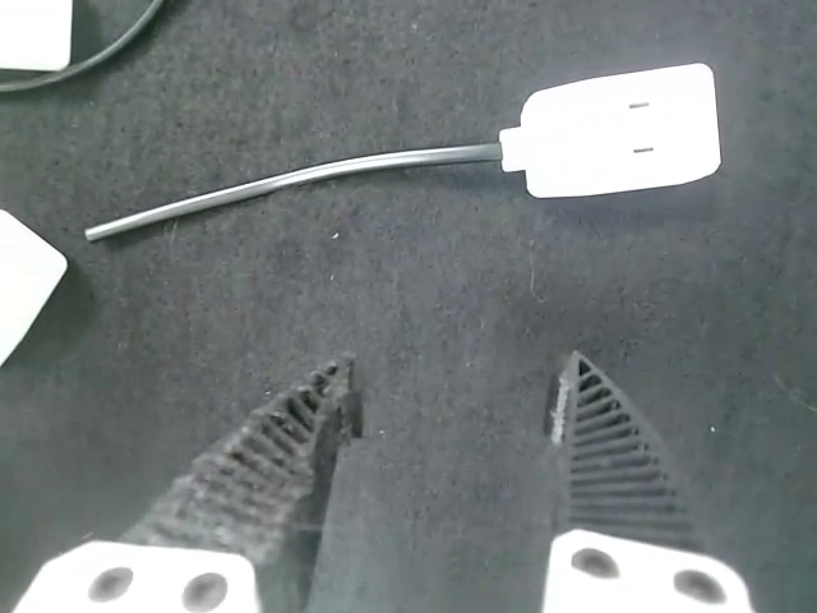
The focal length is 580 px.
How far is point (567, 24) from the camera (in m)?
0.17
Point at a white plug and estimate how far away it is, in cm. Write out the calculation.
Location: (636, 130)
Edges: (602, 78), (618, 191)
Size in pixels = sqrt((618 - 602)^2 + (191 - 78)^2) = 114 px
Actual size ≈ 3.1 cm
Depth = focal length * actual size / size in pixels = 580 * 3.1 / 114 = 15.8 cm
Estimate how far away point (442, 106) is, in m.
0.18
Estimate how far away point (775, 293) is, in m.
0.17
